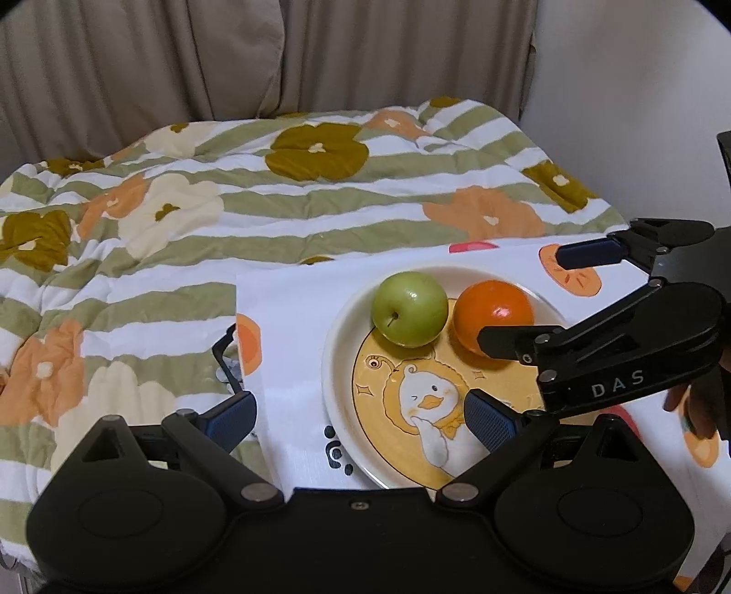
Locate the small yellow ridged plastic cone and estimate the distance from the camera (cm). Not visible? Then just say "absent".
absent

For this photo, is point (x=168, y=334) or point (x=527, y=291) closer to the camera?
point (x=527, y=291)

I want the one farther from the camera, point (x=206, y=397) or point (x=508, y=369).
point (x=206, y=397)

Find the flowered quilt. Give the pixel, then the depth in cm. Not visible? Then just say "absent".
(x=183, y=206), 66.8 cm

